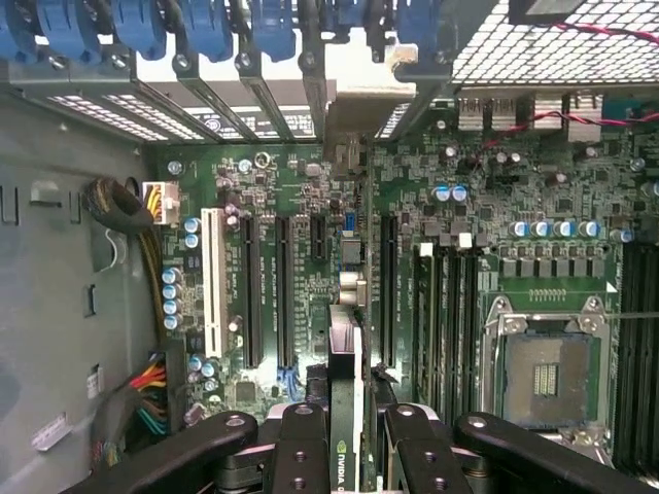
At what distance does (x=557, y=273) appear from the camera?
0.234 meters

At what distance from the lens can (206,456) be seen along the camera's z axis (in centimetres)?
8.6

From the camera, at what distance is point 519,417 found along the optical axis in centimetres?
24.5

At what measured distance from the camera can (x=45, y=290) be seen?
0.159m

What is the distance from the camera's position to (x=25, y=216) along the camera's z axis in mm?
149

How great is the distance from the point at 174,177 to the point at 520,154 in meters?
0.204

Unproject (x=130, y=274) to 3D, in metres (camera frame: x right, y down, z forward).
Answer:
(-0.110, 0.012, 0.223)

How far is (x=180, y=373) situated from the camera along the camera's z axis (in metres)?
0.238

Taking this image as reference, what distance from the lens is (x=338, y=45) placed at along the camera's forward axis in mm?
128

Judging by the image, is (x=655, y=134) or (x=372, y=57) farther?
(x=655, y=134)

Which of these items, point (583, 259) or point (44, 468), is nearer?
point (44, 468)

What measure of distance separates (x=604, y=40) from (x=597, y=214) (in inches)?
4.74

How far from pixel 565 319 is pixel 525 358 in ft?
0.108

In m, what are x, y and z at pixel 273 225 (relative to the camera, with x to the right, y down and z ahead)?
(-0.033, -0.015, 0.242)

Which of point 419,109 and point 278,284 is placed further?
point 278,284

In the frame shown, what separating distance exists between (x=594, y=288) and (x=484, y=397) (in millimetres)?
93

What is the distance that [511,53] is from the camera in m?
0.160

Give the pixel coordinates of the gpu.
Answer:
(345, 351)

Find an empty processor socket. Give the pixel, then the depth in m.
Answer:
(546, 372), 0.245 m
